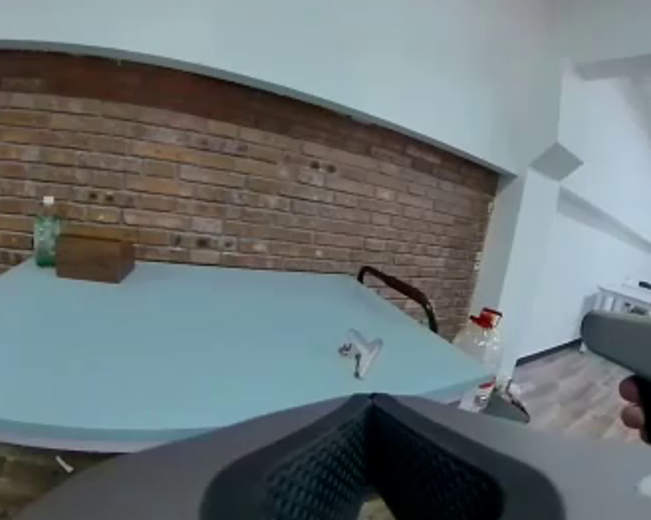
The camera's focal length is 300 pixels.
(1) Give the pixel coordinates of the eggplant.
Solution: eggplant not found
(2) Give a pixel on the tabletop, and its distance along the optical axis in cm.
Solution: 131,344, 51.4 centimetres
